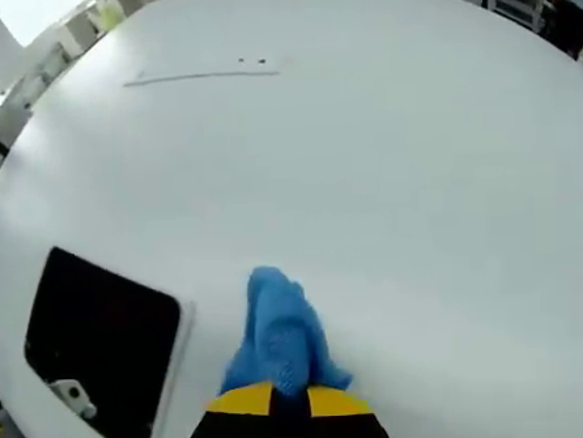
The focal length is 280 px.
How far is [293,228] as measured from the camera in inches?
8.85

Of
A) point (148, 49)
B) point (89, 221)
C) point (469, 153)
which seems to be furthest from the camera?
point (148, 49)

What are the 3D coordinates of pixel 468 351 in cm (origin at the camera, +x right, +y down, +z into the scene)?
(14.1, 9.6, 16.4)

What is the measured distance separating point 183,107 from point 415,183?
28.5 centimetres

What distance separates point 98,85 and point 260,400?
0.629 meters

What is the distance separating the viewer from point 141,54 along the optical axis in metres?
0.445

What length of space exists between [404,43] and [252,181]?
1.104 ft

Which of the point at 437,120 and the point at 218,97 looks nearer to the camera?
the point at 437,120

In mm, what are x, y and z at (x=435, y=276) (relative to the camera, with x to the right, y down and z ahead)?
(115, 42, 194)

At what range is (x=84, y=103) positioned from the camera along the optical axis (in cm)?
40.3

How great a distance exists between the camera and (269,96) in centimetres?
30.3

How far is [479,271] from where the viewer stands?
0.624 ft

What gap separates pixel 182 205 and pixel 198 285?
0.267 feet

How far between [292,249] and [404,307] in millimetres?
99

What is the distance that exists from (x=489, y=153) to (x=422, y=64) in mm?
165

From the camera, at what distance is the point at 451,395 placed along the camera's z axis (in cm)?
15.1

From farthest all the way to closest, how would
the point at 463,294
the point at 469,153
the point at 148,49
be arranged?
the point at 148,49
the point at 469,153
the point at 463,294

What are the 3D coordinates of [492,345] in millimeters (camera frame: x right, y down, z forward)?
(165, 94, 162)

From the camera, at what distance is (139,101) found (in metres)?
0.350

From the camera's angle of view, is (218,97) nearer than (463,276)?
No

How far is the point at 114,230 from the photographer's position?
249 millimetres

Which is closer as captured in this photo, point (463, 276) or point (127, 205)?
point (463, 276)

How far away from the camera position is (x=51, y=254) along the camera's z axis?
0.246m
